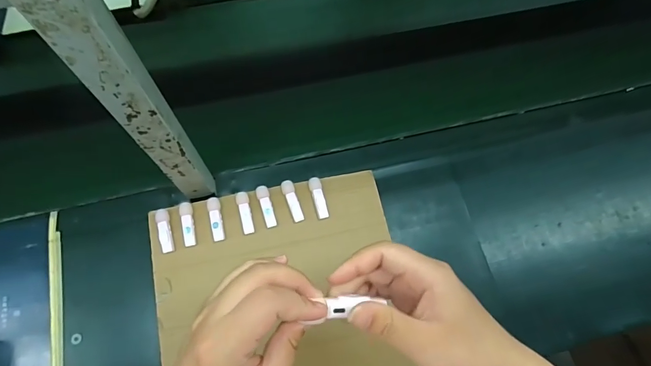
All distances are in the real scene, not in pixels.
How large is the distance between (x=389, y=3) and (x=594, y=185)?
1.726ft

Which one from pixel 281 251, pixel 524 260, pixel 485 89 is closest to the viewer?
pixel 281 251

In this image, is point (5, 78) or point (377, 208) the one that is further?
point (5, 78)

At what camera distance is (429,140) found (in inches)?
28.10

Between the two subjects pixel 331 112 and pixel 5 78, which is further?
pixel 5 78

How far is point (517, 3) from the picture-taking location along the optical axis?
0.863 meters

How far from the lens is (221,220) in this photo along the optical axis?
0.566 m

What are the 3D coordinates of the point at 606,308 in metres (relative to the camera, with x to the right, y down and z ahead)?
(0.535, 0.239, 0.752)

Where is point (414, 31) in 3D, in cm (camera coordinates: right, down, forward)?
(18.5, -31.5, 79.7)

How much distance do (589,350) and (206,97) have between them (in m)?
1.334

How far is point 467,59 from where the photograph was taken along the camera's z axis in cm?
80.9

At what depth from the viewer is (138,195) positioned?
66.8 cm

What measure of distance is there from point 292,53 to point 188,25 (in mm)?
220

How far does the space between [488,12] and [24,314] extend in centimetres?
100.1

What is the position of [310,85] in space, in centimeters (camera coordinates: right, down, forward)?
(-3.3, -21.2, 82.7)

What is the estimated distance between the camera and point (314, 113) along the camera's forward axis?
83.5 centimetres

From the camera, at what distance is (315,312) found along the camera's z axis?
0.238 m

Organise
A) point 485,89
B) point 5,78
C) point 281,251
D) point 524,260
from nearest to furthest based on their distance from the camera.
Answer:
point 281,251 < point 524,260 < point 485,89 < point 5,78

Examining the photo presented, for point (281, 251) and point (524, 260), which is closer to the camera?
point (281, 251)

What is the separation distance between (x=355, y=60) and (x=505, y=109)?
318 millimetres

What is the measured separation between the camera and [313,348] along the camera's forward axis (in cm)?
54.6

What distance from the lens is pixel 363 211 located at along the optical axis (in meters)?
0.598

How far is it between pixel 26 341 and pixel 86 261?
0.440 feet
